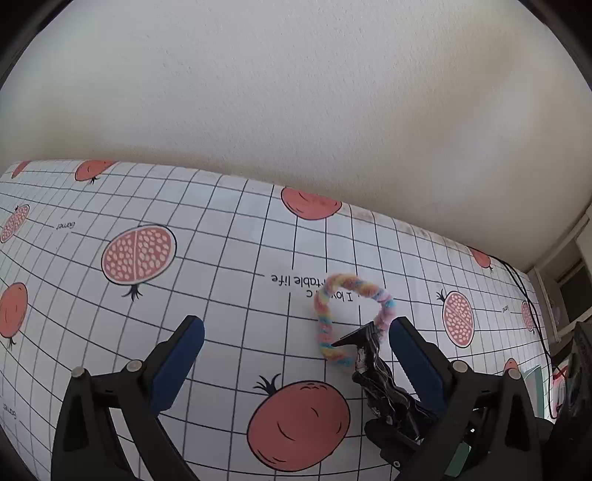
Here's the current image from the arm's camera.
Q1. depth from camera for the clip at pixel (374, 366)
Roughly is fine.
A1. The camera is 5 in from the clip at pixel (374, 366).

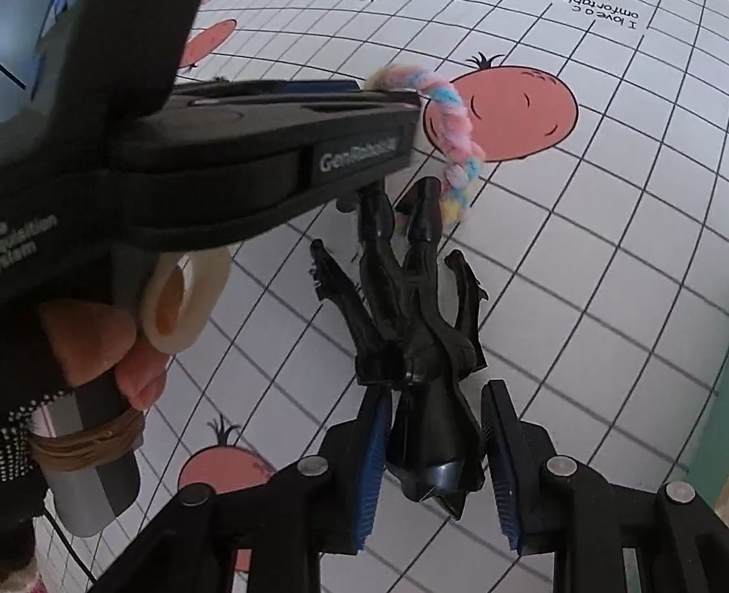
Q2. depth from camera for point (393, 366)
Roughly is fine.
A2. The camera is 4 in from point (393, 366).

